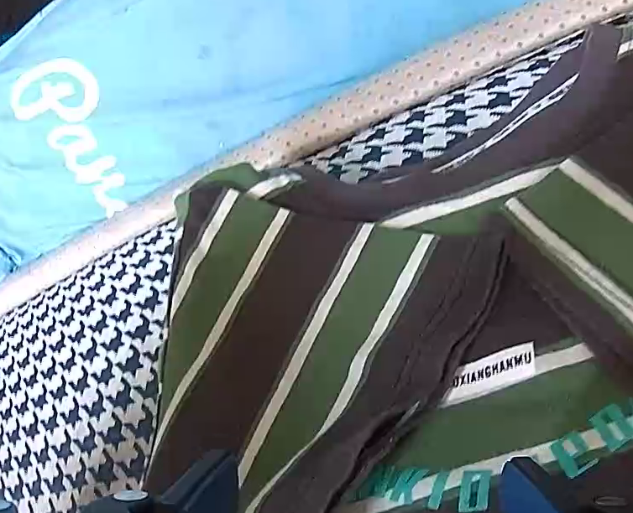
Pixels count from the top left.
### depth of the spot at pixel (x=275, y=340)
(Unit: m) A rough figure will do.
0.26 m.

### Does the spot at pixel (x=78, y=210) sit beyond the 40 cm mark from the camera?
Yes.

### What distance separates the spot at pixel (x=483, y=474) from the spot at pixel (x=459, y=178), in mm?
130 mm.

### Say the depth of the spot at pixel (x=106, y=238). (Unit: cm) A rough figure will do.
45 cm.

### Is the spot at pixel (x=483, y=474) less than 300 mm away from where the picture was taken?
Yes.

